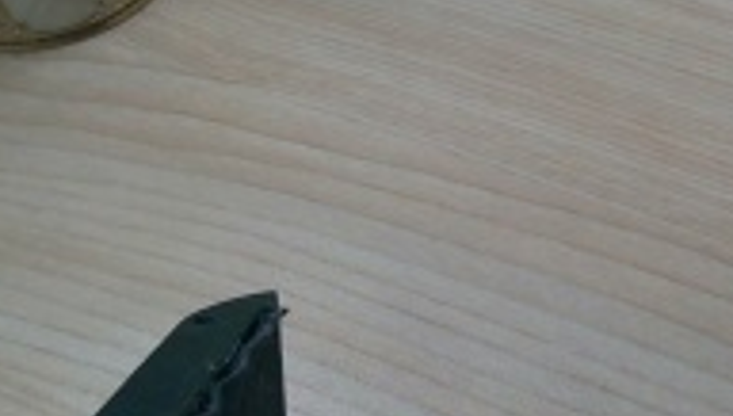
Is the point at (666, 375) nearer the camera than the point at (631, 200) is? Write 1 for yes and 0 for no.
1

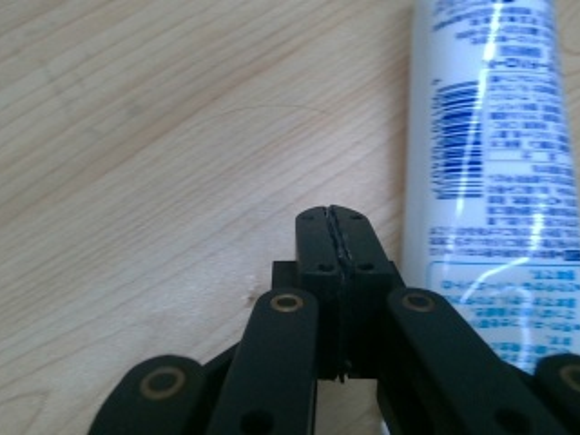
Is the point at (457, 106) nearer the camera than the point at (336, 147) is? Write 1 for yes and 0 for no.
1

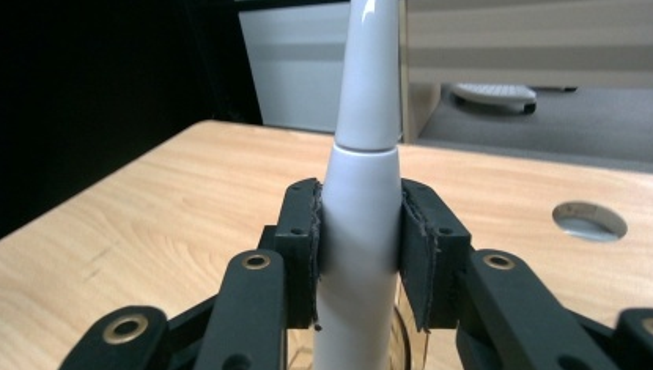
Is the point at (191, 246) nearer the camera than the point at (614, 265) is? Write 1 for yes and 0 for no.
0

